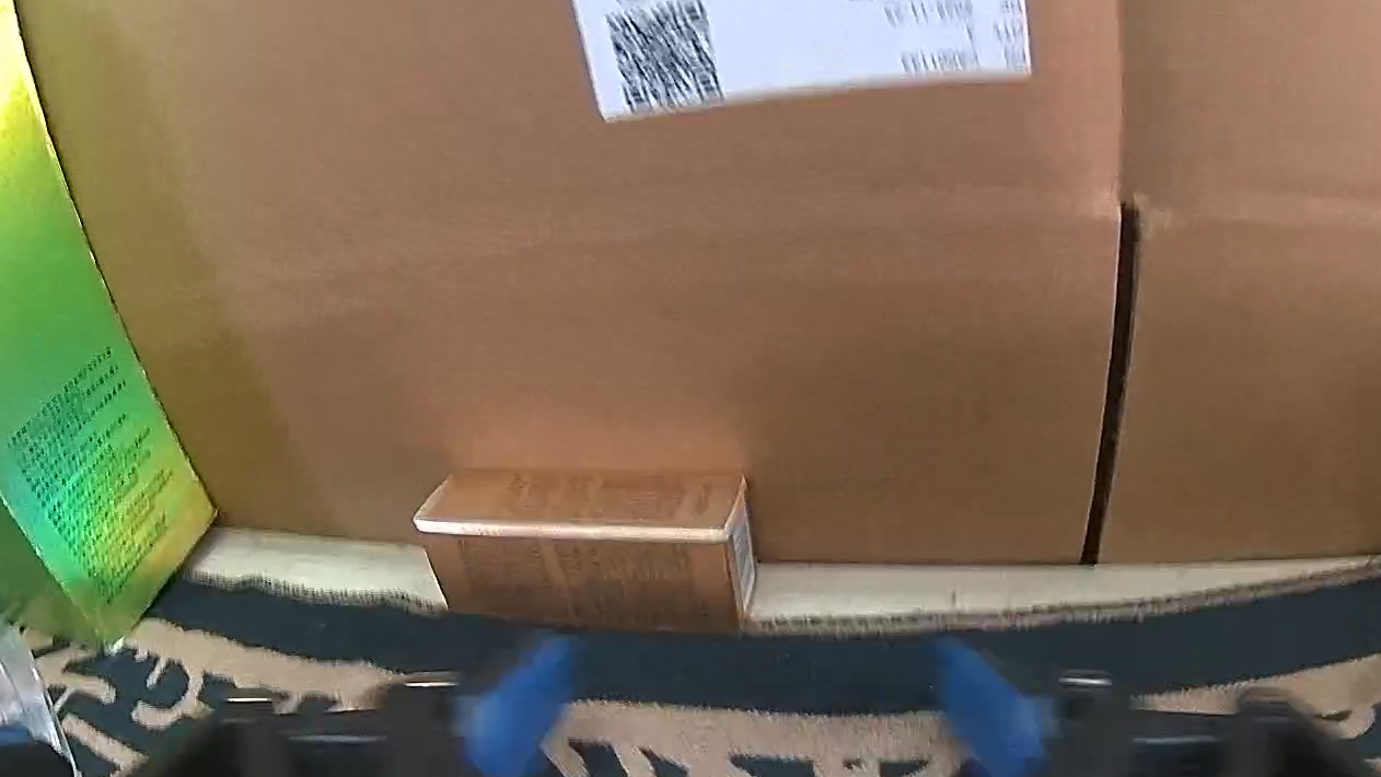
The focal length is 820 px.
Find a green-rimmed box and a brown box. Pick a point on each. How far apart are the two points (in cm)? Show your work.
Green-rimmed box: pixel (59, 480), depth ≈ 17.2 cm
Brown box: pixel (540, 545), depth ≈ 18.3 cm
Offset across the image ≈ 15.4 cm
Depth offset = 18.3 - 17.2 = 1.1 cm
Straight-line distance = sqrt(offset across the image^2 + depth offset^2) = sqrt(15.4^2 + 1.1^2) = 15.4 cm
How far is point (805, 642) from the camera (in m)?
0.18
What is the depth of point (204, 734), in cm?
7.3
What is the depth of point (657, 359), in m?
0.17
